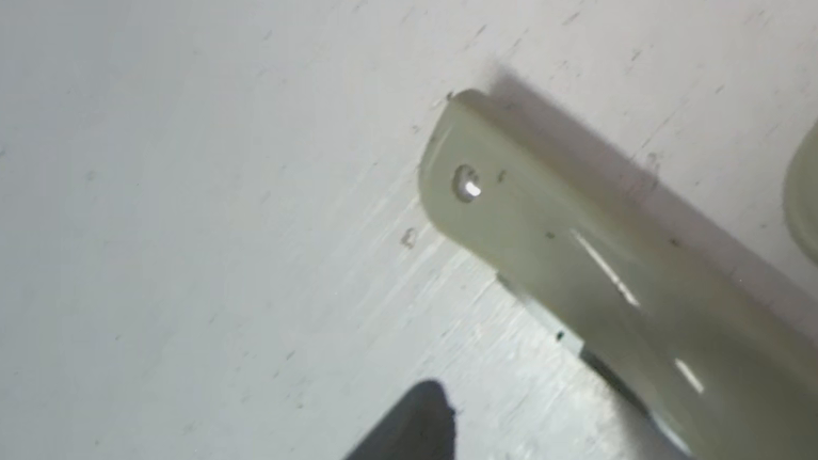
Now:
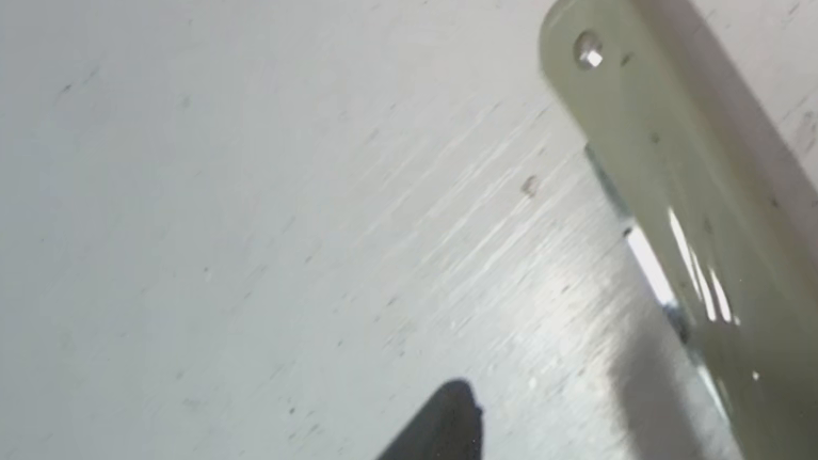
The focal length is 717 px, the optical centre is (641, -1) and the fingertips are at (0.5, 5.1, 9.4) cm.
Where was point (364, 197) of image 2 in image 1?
[260, 258]
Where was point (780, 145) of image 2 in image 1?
[649, 182]
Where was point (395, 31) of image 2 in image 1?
[280, 96]
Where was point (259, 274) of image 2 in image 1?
[167, 339]
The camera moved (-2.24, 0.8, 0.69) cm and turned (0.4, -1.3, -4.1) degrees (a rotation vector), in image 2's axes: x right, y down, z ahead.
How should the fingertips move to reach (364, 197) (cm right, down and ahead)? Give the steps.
Same point in image 1: (260, 258)
Lens distortion: small
Without the rotation = (260, 258) rotated by (-0.4, 1.3, 4.1) degrees = (262, 233)
Shift in x = 262 - 364 = -102 px
Pixels from centre = 262 - 641 = -379 px
Depth = (focal length * move right - pixels from centre * move ahead) / shift = (717 * (-2.24) - (-379) * 0.69) / (-102) = (-1606.08 - (-261.51)) / (-102) = -1344.57 / (-102) = 13.2 cm
Right of the camera: about -5.1 cm
Down from the camera: about 3.4 cm
From the fingertips = (right, down, depth) - fingertips = (-5.1, 3.4, 13.2) - (0.5, 5.1, 9.4) = (-5.6, -1.7, 3.8) cm
Is that point where the fingertips would close? no
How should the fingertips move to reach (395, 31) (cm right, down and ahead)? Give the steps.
Same point in image 1: (280, 96)
Lens distortion: small
Without the rotation = (280, 96) rotated by (-0.4, 1.3, 4.1) degrees = (294, 75)
Shift in x = 294 - 395 = -101 px
Pixels from centre = 294 - 641 = -347 px
Depth = (focal length * move right - pixels from centre * move ahead) / shift = (717 * (-2.24) - (-347) * 0.69) / (-101) = (-1606.08 - (-239.43)) / (-101) = -1366.65 / (-101) = 13.5 cm
Right of the camera = (x - centre x) * depth / focal length = (395 - 641) * 13.5 / 717 = -4.6 cm
Down from the camera = (y - centre y) * depth / focal length = (31 - (-1)) * 13.5 / 717 = 0.6 cm
From the fingertips = (right, down, depth) - fingertips = (-4.6, 0.6, 13.5) - (0.5, 5.1, 9.4) = (-5.1, -4.5, 4.1) cm
Is that point where the fingertips would close? no
